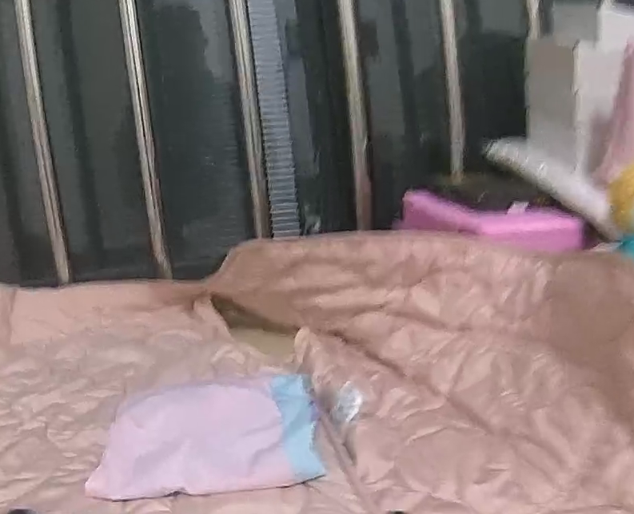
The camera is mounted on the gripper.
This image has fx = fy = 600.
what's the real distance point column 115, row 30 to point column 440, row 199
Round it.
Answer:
roughly 18 inches
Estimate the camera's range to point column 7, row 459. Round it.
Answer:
roughly 16 inches
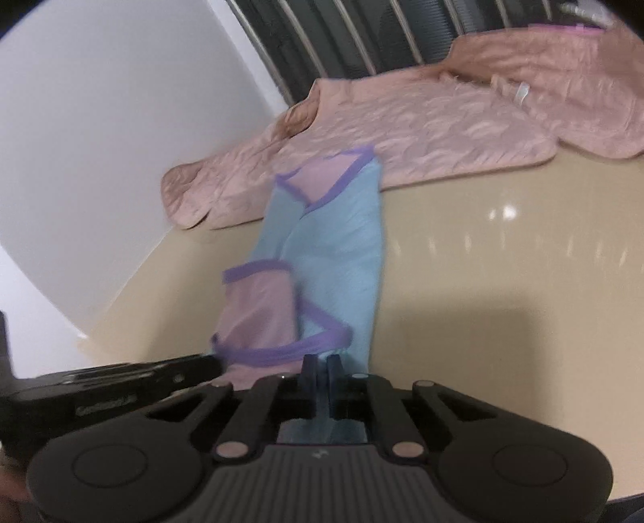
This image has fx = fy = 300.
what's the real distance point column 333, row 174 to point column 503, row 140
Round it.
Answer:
roughly 8 inches
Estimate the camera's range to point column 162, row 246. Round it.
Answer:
roughly 21 inches
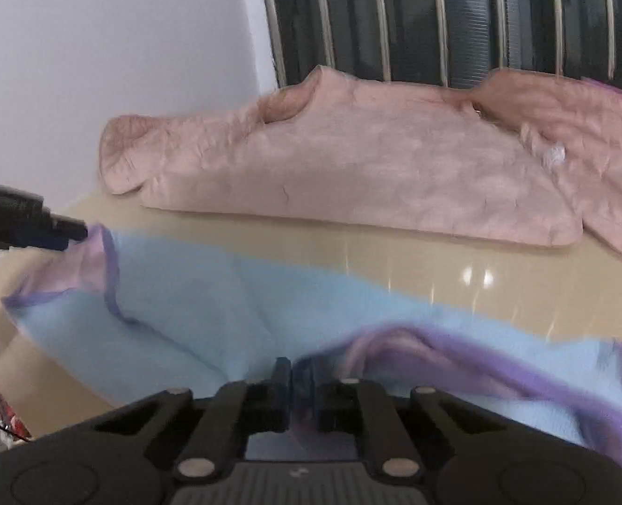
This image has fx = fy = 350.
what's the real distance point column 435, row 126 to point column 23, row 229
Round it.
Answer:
roughly 23 inches
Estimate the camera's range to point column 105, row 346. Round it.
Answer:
roughly 8 inches
